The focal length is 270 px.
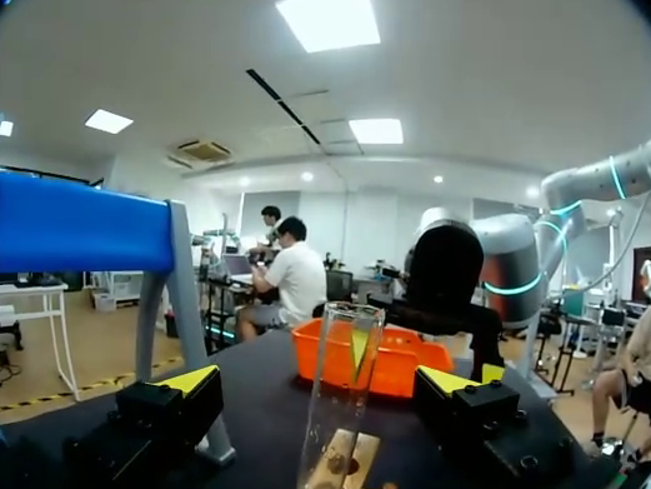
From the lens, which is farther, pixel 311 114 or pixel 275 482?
pixel 311 114

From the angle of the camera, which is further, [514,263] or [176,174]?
[176,174]

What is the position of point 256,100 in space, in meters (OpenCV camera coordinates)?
(-0.719, -1.580, 2.515)

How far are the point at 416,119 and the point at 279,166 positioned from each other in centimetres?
243.9

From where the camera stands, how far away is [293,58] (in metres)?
1.836

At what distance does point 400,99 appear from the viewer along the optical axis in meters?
2.323

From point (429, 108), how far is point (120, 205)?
9.497ft

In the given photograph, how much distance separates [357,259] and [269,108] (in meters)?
3.429

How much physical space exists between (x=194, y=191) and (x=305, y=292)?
4535 mm

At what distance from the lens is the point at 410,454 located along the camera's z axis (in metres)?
0.234

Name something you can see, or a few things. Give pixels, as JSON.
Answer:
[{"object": "clear test tube", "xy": [340, 412]}]

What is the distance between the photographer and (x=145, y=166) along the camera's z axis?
155.92 inches

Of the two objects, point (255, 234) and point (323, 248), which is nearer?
point (323, 248)

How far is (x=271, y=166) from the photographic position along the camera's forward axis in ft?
14.175

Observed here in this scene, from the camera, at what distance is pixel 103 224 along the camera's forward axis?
0.502 feet

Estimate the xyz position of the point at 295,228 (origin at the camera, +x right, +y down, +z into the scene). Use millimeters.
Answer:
(-229, -126, 2035)

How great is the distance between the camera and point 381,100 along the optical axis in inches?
94.79

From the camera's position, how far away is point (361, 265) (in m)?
5.234
